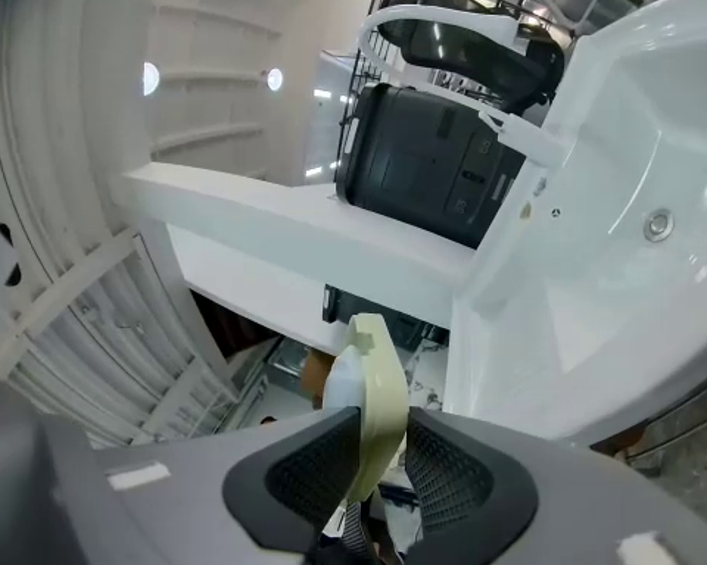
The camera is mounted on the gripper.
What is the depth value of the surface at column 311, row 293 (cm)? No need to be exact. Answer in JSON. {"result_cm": 179}
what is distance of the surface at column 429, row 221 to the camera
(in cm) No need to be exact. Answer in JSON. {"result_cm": 81}
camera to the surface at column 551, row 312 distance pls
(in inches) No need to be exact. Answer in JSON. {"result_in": 11}
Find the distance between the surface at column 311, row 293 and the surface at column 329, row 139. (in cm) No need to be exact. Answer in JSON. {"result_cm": 451}
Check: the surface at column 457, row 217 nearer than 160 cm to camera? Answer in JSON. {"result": true}
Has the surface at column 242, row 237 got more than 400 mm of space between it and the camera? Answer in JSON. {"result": true}
